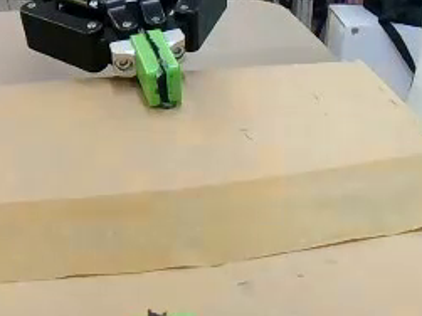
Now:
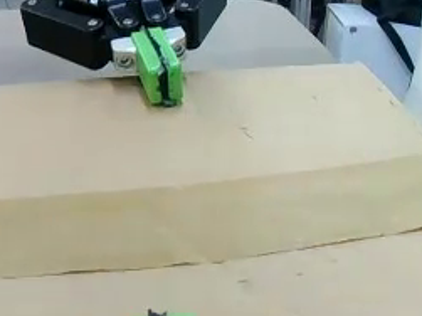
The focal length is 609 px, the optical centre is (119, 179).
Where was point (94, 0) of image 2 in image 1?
[94, 3]
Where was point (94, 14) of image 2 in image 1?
[94, 16]
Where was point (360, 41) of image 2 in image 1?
[362, 41]
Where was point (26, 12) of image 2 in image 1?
[25, 15]
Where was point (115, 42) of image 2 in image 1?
[114, 45]
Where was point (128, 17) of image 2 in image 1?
[127, 20]
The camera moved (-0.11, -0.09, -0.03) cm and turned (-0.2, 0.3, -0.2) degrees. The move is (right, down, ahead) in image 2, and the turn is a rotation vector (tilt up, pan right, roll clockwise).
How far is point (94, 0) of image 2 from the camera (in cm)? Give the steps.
Match in image 1: (94, 3)
Lens distortion: too large to triangulate
Depth by eye ≈ 33.8 cm
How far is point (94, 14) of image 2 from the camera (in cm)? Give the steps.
Match in image 1: (94, 16)
Lens distortion: small
Corrected for the turn = (94, 16) rotated by (0.2, -0.3, 0.2) degrees = (91, 14)
Parallax in x = 91 − 94 = -3 px, too small to triangulate
Depth by eye ≈ 33.9 cm
